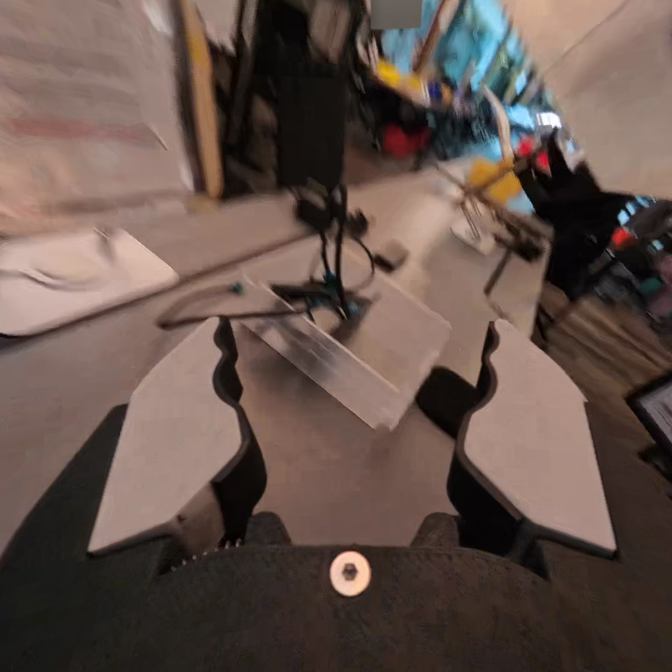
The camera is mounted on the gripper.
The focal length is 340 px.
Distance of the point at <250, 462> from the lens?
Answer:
2.9 in.
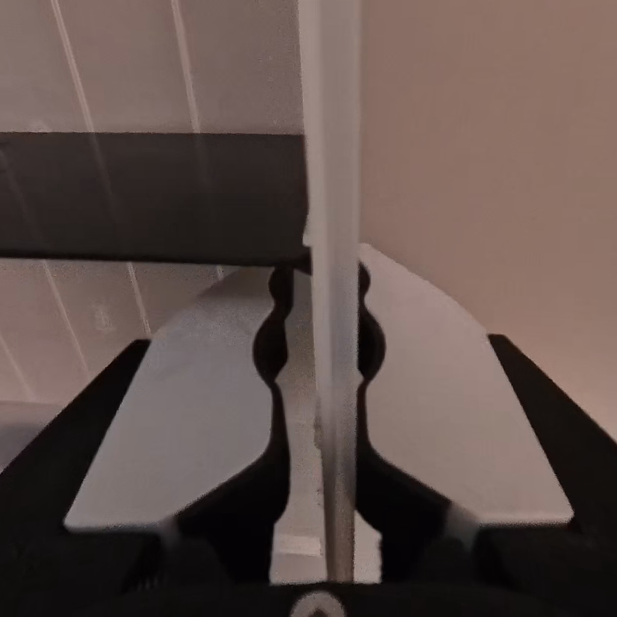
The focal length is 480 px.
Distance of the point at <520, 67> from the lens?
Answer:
5.1 in.
